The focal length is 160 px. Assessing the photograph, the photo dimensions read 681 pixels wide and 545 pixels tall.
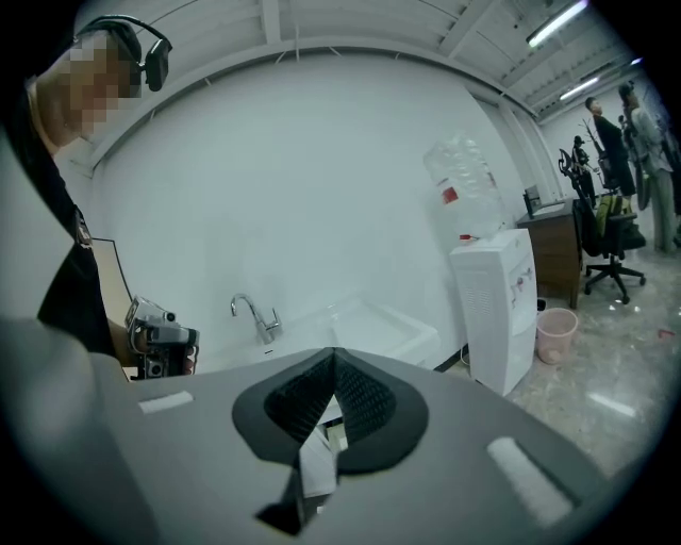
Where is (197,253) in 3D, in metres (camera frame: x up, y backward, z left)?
(0.085, -0.699, 0.737)

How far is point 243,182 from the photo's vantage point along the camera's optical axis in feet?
2.40

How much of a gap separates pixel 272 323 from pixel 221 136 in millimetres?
1154

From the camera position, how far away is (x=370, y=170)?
821 mm

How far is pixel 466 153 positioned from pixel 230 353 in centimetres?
141.8

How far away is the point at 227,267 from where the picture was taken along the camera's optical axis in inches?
28.52

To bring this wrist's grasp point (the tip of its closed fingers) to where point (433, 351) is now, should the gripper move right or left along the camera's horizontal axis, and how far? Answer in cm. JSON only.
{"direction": "right", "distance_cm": 21.9}

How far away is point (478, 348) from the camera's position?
0.70 meters

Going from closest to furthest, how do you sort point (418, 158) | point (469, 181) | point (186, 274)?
1. point (469, 181)
2. point (186, 274)
3. point (418, 158)

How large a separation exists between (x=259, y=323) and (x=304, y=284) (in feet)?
0.92

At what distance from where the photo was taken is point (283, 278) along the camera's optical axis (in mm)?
764

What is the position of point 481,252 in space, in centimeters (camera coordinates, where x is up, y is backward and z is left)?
(6.7, -50.5, -57.0)

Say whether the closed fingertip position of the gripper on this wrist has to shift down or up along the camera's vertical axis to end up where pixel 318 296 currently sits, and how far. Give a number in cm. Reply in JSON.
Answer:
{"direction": "down", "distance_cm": 7.8}

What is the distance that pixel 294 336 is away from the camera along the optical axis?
695 mm

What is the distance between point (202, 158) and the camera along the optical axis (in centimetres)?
68.7

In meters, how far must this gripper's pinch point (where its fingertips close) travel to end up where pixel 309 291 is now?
0.69

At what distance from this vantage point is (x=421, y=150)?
2.858ft

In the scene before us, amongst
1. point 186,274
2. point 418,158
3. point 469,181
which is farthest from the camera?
point 418,158

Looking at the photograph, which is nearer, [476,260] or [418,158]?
[476,260]

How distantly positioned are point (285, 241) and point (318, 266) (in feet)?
0.67

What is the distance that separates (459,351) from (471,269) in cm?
73.2

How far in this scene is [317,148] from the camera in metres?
0.78

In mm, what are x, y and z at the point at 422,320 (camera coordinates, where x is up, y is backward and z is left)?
(-304, -867, -515)

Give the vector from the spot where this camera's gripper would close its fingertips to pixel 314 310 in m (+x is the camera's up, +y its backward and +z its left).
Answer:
(-0.148, -0.678, 0.102)

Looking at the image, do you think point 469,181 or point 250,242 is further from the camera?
point 250,242

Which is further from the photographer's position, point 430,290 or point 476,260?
point 430,290

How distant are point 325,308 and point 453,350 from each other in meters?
0.96
